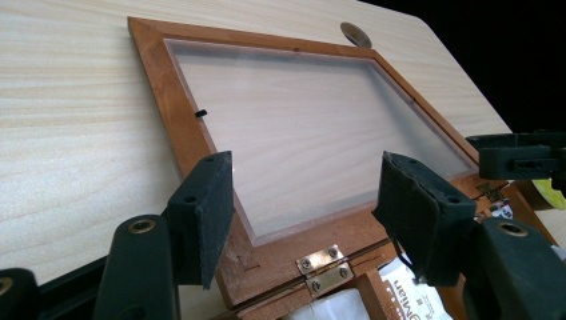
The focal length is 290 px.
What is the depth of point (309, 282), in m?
0.118
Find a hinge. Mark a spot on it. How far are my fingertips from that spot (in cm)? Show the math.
Where the fingertips would meet: pixel (307, 179), depth ≈ 11.4 cm
Hinge: pixel (323, 266), depth ≈ 12.5 cm
Ahead = object depth − fingertip depth = 12.5 − 11.4 = 1.1 cm
Right of the fingertips ≈ 0.8 cm
Down from the fingertips ≈ 3.8 cm
Straight-line distance = √(ahead² + right² + down²) = √(1.1² + 0.8² + 3.8²) = 4.0 cm
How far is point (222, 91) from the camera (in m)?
0.217
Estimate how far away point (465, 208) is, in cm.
6.6
